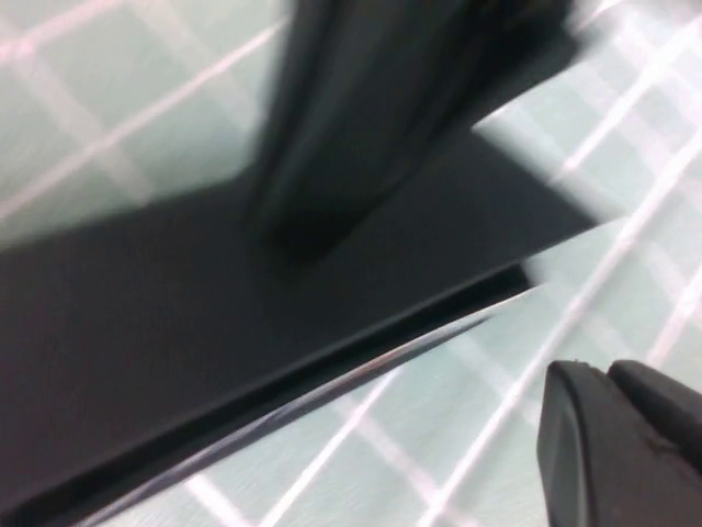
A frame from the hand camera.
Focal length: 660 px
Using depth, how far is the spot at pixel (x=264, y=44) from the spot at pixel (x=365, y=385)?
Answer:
Approximately 11 centimetres
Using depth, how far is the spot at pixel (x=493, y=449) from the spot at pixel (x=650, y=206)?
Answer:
Approximately 12 centimetres
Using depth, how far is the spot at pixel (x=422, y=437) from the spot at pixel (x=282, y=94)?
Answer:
Approximately 11 centimetres
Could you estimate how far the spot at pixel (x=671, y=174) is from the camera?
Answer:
Approximately 26 centimetres
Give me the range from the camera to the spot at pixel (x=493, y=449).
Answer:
Approximately 20 centimetres
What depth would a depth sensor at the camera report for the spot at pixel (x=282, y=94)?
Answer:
Approximately 12 centimetres
